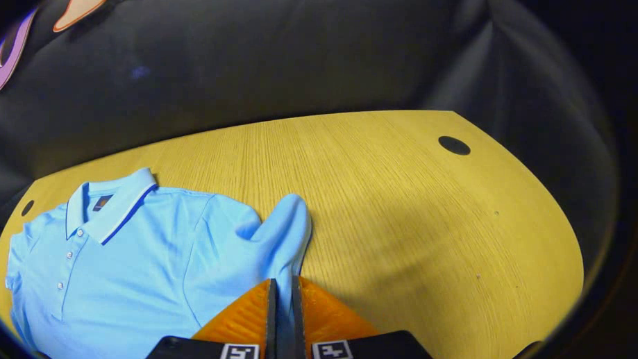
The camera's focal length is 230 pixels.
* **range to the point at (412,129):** 32.9 cm.
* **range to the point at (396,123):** 34.5 cm.
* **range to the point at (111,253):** 13.0 cm.
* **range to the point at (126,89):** 21.6 cm.
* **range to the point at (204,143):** 29.3 cm.
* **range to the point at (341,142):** 28.8 cm.
